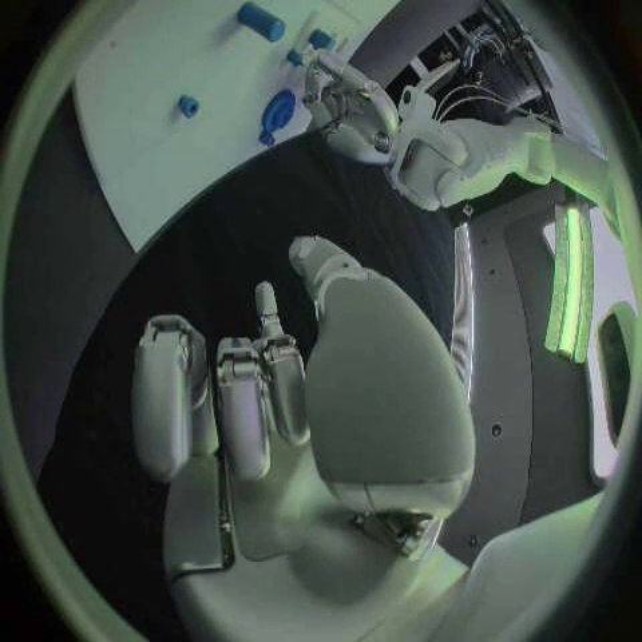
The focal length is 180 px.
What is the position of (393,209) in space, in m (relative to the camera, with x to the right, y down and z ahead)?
(0.611, -0.704, 1.241)

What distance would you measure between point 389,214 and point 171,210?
137.0 centimetres

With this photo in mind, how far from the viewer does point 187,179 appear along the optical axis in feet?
0.533

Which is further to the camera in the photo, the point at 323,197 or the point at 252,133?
the point at 323,197

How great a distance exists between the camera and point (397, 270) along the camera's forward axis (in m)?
1.188

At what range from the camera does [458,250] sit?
7.187ft

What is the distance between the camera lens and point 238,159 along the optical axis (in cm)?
22.8

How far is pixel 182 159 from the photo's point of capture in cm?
13.2

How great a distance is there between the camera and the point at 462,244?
2188mm

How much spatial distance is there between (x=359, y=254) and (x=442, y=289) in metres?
1.358

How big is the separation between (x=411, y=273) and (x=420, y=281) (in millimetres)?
169

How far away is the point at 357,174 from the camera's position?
1043 millimetres

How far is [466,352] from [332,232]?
2.075 meters

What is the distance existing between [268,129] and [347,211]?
829 mm

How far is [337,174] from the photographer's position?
0.939 meters

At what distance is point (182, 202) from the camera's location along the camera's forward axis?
0.183 meters

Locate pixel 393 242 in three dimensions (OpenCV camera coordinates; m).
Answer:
(0.561, -0.454, 1.188)

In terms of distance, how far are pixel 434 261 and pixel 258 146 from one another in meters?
1.937

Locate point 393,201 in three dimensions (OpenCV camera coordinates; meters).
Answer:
(0.628, -0.775, 1.259)
